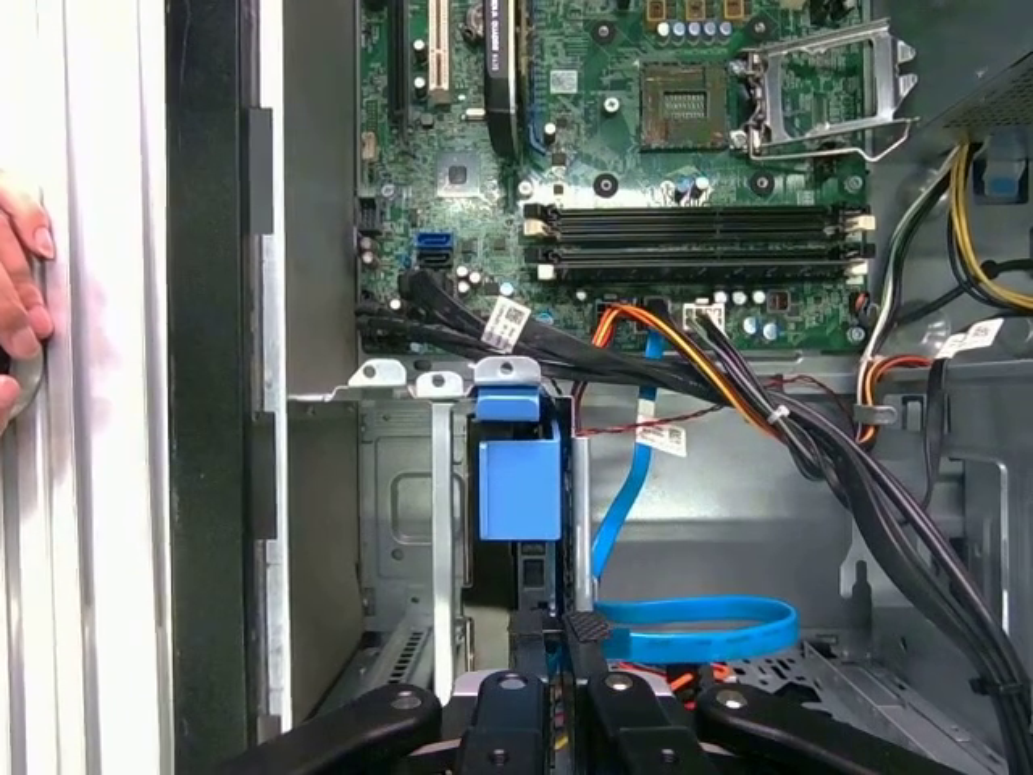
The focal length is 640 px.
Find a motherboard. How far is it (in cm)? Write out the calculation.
Position in the image: (560, 162)
Opposite edges: (360, 175), (865, 175)
Size in pixels = 865 − 360 = 505 px
Real size ≈ 24.4 cm
Distance from the camera = focal length × real size ÷ size in pixels = 640 × 24.4 ÷ 505 = 30.9 cm
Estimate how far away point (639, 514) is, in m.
0.326
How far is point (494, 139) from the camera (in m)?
0.268
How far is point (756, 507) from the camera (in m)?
0.324
